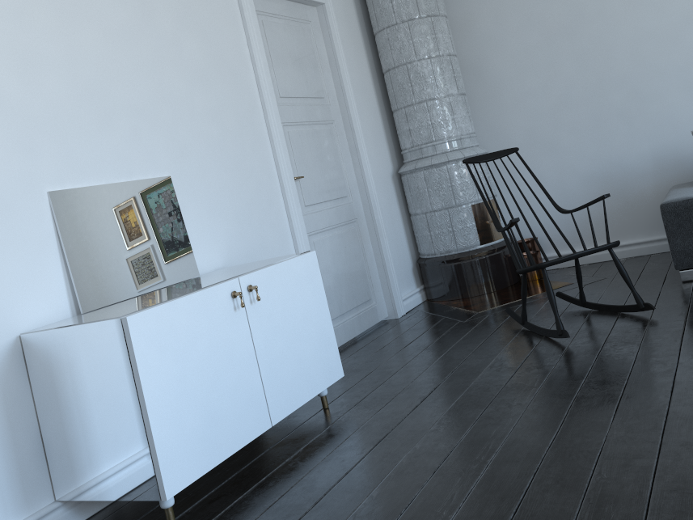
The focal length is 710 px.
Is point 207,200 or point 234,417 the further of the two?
point 207,200

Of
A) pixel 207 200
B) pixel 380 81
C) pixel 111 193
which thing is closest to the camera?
pixel 111 193

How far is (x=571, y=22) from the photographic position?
5.23 m

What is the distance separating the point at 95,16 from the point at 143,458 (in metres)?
1.95

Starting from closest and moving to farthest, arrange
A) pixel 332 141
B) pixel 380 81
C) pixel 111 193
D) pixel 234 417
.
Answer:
pixel 234 417
pixel 111 193
pixel 332 141
pixel 380 81

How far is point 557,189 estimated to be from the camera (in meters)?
5.54

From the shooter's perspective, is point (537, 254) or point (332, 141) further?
point (537, 254)

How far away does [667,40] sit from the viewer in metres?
4.94

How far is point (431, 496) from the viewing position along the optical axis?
7.51 ft

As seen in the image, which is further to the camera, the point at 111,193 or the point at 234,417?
the point at 111,193

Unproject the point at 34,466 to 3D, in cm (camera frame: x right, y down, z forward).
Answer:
(-111, 73, 269)

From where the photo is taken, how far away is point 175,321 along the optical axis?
2.59 m

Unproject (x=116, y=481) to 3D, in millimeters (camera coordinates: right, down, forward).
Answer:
(-779, 743, 2562)

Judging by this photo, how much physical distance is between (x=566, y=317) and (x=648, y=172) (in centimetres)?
180

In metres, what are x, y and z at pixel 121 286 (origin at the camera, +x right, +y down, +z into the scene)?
(-0.95, 0.11, 3.06)

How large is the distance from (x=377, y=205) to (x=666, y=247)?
85.0 inches

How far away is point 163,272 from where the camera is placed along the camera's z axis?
3.28 metres

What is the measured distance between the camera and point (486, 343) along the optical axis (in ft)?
12.9

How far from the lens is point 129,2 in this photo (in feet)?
11.1

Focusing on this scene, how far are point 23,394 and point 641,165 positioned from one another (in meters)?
4.36

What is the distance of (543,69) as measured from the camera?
5397 mm

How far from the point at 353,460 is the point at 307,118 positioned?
2.61 metres

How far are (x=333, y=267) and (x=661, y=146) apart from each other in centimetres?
258
